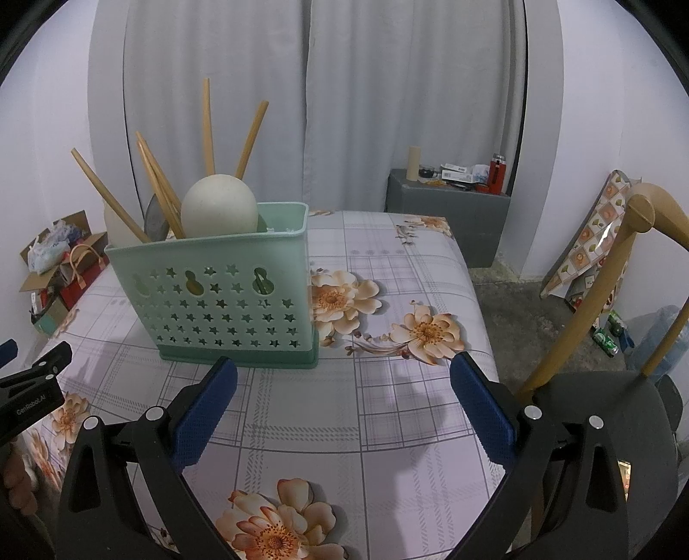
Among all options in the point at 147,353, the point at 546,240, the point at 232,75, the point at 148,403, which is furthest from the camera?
the point at 546,240

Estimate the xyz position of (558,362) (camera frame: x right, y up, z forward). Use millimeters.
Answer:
(282, -101, 248)

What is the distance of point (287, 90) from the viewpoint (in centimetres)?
86.7

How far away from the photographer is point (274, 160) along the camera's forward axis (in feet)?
3.49

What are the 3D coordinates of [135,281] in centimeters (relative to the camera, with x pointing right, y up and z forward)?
(-17.4, 0.2, 17.5)

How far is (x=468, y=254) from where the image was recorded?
1162 millimetres

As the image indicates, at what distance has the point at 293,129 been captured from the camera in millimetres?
972

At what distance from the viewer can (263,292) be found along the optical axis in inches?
7.38

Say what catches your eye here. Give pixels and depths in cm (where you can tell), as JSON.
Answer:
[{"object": "grey cabinet", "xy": [448, 216]}, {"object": "mint-green perforated utensil holder", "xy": [228, 302], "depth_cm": 19.2}]

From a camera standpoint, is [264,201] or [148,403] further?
[264,201]

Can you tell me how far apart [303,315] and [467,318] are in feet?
0.68

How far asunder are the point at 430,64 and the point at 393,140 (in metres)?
0.45

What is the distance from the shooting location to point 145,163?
17.2cm

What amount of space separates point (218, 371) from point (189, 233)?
115 mm

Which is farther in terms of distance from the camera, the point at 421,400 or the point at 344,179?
the point at 344,179

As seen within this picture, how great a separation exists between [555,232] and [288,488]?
141.9cm

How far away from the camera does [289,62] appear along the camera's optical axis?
0.79 m

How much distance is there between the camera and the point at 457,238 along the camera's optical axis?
3.617 feet
